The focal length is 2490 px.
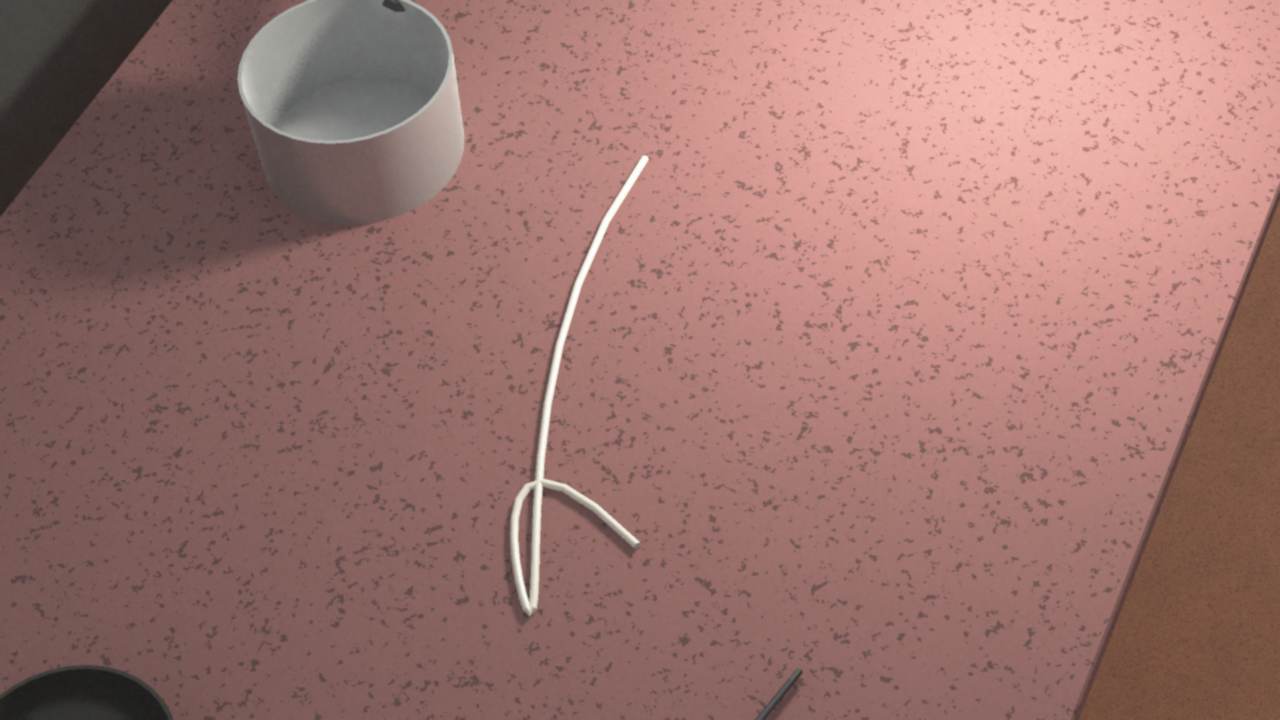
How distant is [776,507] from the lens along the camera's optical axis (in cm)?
177.5

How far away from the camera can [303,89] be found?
2058mm

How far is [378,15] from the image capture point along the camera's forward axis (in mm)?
2020

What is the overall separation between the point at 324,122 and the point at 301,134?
0.86 inches

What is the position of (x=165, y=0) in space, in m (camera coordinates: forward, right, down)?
(2.367, -0.451, -0.342)

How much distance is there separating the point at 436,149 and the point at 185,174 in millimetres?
220

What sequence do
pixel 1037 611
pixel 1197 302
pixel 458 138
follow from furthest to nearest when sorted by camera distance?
pixel 458 138 → pixel 1197 302 → pixel 1037 611

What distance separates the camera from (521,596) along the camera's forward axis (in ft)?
5.69

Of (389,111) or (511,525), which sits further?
(389,111)

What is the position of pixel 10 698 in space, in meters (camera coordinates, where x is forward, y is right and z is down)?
(1.664, -0.421, 0.226)

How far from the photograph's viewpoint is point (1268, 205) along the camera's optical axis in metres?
1.92

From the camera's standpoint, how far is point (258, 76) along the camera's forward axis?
1998 millimetres

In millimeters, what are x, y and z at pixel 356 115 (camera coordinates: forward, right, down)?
(2047, -233, -201)

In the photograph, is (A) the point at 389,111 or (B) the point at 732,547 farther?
(A) the point at 389,111

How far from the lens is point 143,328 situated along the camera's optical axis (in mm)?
1922

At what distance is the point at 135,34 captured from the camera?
233.5 cm

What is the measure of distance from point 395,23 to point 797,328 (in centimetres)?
42.8

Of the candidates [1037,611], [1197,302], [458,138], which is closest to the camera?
[1037,611]

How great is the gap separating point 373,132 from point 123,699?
1.845ft

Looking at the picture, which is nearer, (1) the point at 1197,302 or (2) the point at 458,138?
(1) the point at 1197,302

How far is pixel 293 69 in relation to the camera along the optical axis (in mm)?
2037

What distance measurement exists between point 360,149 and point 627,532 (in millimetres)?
379

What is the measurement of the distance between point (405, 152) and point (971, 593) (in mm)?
564
